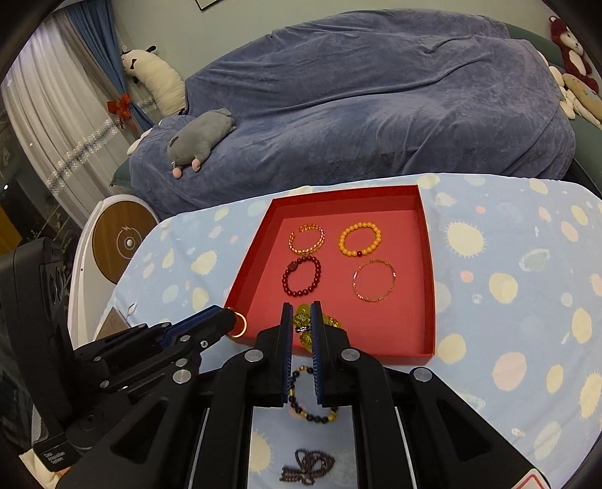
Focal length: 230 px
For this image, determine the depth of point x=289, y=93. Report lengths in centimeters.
98.4

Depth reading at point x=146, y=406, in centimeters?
4.8

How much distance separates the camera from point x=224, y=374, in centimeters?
6.7

